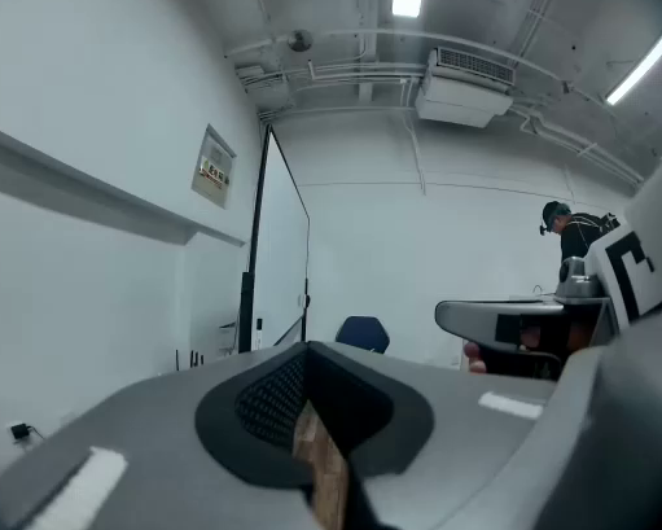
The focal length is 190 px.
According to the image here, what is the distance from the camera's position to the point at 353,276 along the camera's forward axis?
187.0cm

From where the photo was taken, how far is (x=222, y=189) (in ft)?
4.610

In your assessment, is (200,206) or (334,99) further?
(334,99)

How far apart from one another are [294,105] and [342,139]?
711mm

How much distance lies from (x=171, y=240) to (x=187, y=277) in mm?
283

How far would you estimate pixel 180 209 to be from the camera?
0.941 m

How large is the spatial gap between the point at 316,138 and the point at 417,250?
1684mm

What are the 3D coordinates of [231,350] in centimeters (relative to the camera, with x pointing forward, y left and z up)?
(156.4, 87.8, -78.9)

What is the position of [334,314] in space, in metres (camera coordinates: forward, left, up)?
(1.845, -0.040, -0.469)

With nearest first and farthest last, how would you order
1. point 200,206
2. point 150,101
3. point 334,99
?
1. point 150,101
2. point 200,206
3. point 334,99

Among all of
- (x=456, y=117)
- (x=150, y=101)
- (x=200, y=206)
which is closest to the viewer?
(x=150, y=101)

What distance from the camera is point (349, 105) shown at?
1.964 m

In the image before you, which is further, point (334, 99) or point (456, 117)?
point (334, 99)

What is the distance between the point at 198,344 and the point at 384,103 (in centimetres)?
318.7

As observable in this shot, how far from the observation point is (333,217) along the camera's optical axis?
192.2 centimetres

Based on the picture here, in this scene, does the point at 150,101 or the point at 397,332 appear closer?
the point at 150,101

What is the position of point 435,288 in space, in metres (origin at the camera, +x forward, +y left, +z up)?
(1.837, -1.034, -0.238)

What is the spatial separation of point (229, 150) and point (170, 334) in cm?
157.3

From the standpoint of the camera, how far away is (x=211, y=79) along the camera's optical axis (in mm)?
959

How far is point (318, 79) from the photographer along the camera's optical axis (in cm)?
152.3

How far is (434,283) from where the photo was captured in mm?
1841

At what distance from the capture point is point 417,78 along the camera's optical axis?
148.2 centimetres

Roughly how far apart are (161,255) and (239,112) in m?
1.530
